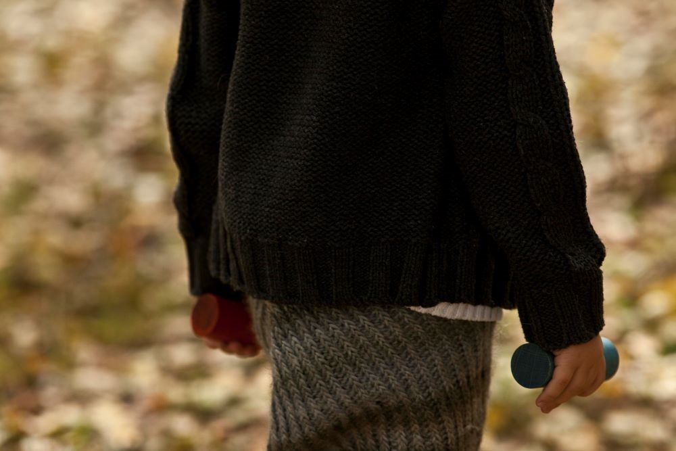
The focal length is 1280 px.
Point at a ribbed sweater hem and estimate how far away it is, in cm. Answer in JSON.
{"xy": [361, 270], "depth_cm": 112.1}
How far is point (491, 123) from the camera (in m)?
1.081
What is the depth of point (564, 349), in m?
1.124
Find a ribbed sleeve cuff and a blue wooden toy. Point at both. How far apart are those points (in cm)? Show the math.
Ribbed sleeve cuff: at (563, 310), depth ≈ 110.2 cm
Blue wooden toy: at (543, 364), depth ≈ 112.5 cm
Gap across the image ≈ 5.1 cm
Depth gap = 112.5 − 110.2 = 2.3 cm
Distance = √(gap across the image² + depth gap²) = √(5.1² + 2.3²) = 5.6 cm
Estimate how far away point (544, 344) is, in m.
1.121
